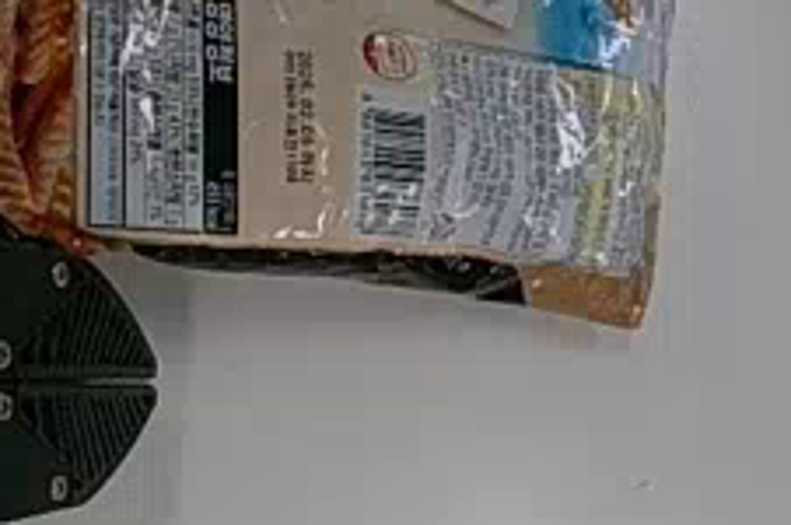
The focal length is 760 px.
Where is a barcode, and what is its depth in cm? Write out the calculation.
Location: (397, 138)
Edge pixels: (389, 235), (395, 109)
Apparent size = sqrt((395 - 389)^2 + (235 - 109)^2) = 126 px
Real size ≈ 3.4 cm
Depth = focal length * real size / apparent size = 760 * 3.4 / 126 = 20.5 cm
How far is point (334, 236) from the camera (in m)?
0.202
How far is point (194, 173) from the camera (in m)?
0.184
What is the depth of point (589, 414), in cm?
28.4
